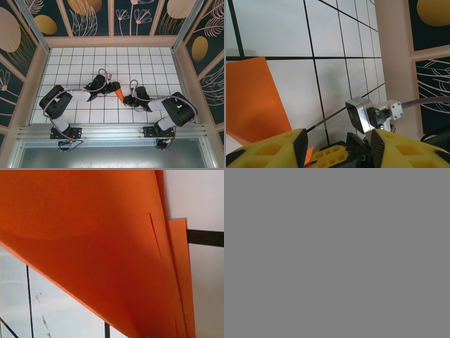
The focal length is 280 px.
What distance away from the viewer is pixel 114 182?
88mm

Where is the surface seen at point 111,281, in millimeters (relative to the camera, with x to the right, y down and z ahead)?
(0, 9, 91)

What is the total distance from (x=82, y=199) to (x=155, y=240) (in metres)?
0.027

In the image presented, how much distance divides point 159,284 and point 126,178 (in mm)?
34

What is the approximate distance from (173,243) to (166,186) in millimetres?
18

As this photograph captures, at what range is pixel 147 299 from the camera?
88 mm

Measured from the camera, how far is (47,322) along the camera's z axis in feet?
0.600

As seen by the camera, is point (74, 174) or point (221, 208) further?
point (74, 174)

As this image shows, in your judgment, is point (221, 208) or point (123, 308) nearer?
point (221, 208)

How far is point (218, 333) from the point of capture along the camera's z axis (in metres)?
0.075

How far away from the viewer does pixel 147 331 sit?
9.0 cm

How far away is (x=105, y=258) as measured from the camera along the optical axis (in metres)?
0.091

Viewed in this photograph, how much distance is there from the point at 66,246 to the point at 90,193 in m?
0.018

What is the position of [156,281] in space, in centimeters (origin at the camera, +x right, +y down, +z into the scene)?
(1.4, 0.8, 8.5)

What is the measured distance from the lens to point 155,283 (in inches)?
3.37

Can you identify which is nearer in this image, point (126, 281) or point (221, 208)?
point (221, 208)

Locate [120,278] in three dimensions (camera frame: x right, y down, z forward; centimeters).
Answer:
(0.3, 0.8, 9.0)

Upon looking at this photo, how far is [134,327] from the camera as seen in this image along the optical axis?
9.1 cm

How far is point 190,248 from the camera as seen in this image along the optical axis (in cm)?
8.0

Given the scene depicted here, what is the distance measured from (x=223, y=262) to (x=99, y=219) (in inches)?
1.57

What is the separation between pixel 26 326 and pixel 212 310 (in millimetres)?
179
